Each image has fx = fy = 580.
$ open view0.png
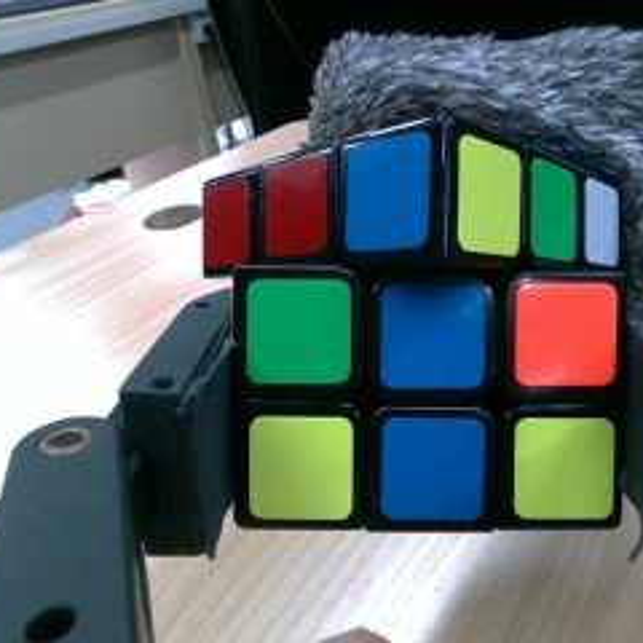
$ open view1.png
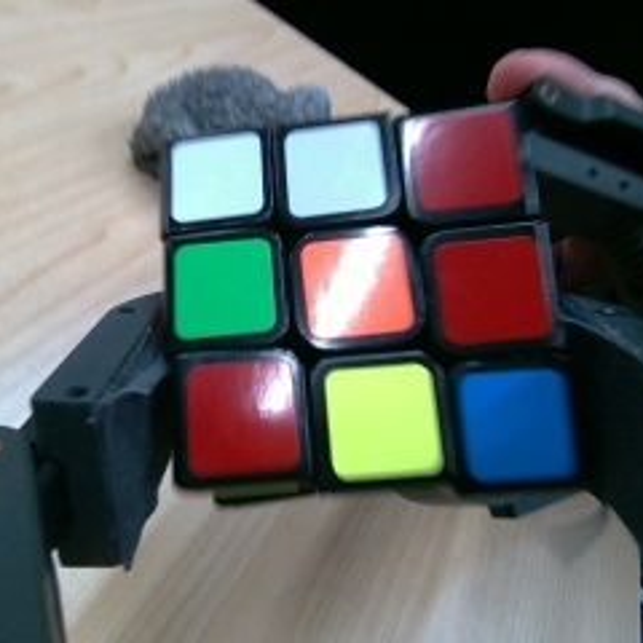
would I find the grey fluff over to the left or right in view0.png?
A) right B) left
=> A) right
